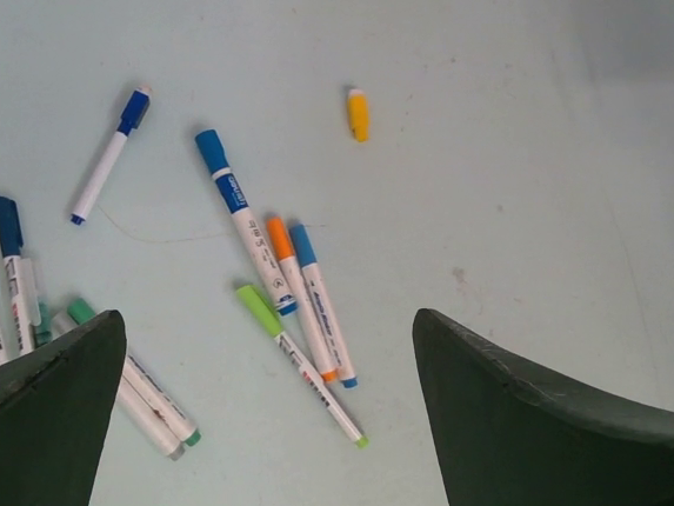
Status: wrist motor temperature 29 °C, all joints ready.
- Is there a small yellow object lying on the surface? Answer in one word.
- Yes
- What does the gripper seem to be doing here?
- It seems to be getting ready to pick up or sort the scattered markers.
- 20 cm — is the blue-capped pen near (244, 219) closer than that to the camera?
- No
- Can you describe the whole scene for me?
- Several mostly white markers with blue, orange and green caps are scattered on a pale, slightly scuffed surface, with a small yellow piece lying apart from them. Two dark gripper fingers reach in from the bottom of the view.
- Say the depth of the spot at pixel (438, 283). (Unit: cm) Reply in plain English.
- Looks like 40.8 cm.
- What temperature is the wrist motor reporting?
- 29 °C
